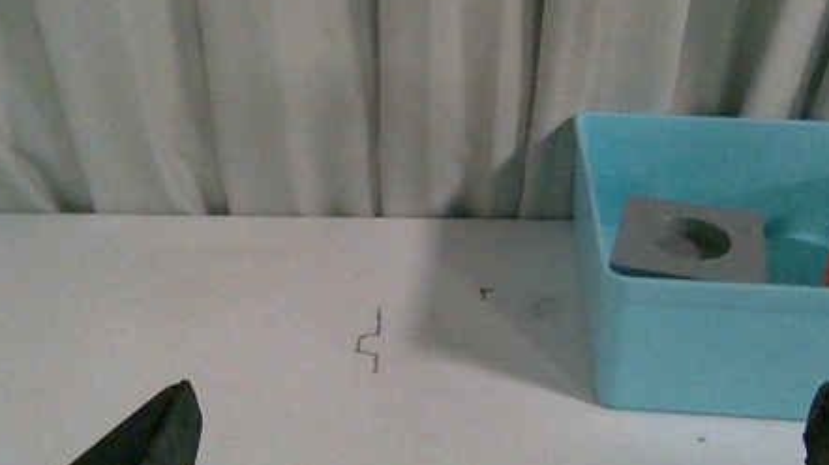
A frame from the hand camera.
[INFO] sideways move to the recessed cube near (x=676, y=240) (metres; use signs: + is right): 0.158
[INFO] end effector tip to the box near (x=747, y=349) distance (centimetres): 36.8
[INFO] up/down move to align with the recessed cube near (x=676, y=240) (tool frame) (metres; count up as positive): -0.177
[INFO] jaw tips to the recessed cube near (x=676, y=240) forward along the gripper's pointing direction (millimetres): 340
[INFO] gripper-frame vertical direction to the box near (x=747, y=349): down
